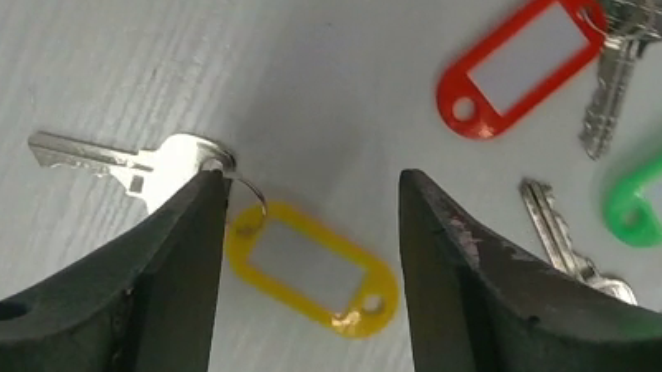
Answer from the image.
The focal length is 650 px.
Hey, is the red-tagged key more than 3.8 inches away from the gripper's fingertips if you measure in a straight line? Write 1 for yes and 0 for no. 0
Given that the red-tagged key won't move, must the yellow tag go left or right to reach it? right
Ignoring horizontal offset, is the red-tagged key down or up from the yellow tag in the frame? up
